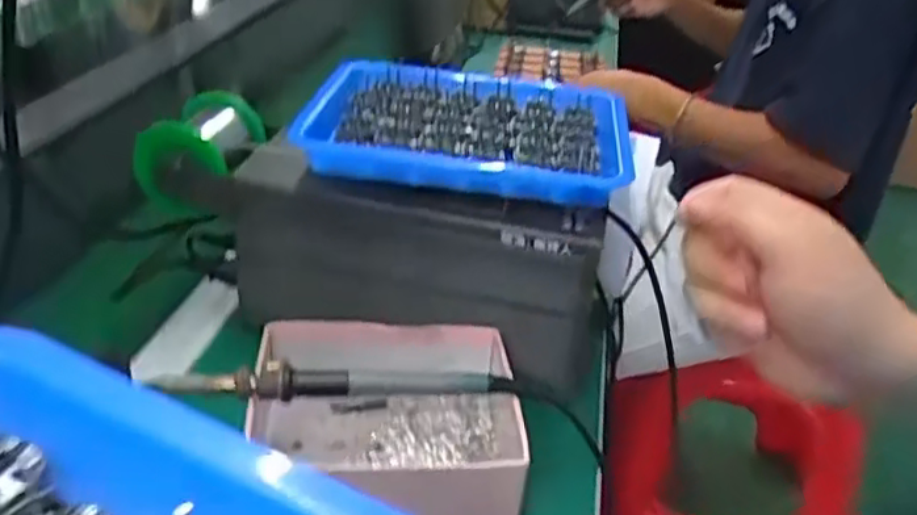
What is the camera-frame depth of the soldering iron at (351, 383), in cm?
50.0
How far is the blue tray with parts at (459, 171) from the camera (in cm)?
57.1
